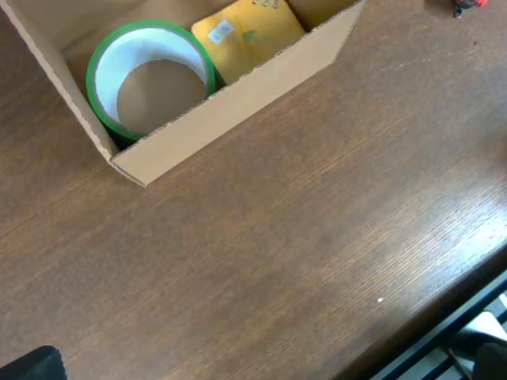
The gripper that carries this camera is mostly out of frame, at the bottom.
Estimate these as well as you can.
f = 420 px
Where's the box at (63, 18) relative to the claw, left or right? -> left
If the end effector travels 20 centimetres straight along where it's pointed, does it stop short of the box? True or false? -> True
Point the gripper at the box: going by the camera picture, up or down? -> up
